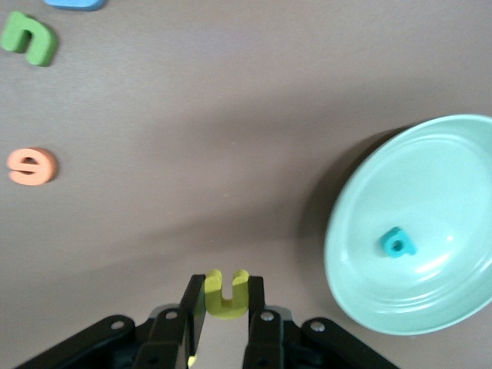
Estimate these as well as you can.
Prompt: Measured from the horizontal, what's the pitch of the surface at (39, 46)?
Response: 2 degrees

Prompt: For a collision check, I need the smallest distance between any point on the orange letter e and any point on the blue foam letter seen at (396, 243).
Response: 26 centimetres

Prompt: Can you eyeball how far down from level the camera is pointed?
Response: 72 degrees

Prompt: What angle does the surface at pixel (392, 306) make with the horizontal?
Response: 24 degrees

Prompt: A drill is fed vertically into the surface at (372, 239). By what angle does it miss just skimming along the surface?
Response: 88 degrees

